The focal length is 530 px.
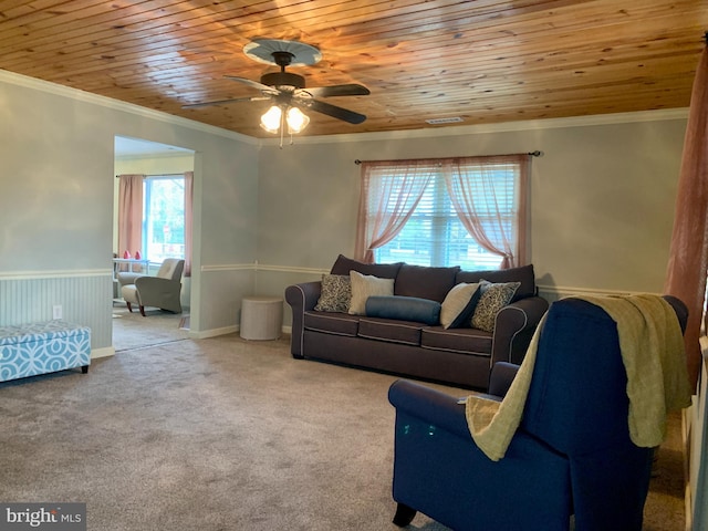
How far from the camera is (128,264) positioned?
8836mm

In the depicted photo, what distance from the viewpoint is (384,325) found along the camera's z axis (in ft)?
15.6

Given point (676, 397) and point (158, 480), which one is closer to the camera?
point (676, 397)

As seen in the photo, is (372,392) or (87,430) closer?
(87,430)

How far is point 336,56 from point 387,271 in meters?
2.49

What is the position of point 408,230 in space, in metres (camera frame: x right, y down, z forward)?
(0.60, -0.38, 5.79)

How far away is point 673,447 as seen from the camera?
10.8 feet

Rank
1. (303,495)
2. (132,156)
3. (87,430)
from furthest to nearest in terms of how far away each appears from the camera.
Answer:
(132,156) → (87,430) → (303,495)

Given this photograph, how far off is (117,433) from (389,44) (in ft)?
9.35

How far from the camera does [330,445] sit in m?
3.12

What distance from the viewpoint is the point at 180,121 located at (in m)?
5.57

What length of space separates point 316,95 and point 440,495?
234cm

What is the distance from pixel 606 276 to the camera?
15.8ft

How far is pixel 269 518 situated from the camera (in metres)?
2.31

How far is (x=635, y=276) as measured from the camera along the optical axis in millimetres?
4703

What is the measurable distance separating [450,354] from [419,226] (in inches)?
69.5

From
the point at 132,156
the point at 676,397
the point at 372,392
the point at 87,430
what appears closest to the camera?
the point at 676,397

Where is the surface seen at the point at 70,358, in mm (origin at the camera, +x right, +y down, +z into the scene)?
(-2277, 750, 4262)

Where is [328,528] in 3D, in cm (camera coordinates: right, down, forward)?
(-11, 111, 225)

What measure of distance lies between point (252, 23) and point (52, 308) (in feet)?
10.2

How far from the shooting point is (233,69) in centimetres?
377

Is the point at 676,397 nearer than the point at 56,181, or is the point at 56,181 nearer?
the point at 676,397

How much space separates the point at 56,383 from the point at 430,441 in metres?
3.30
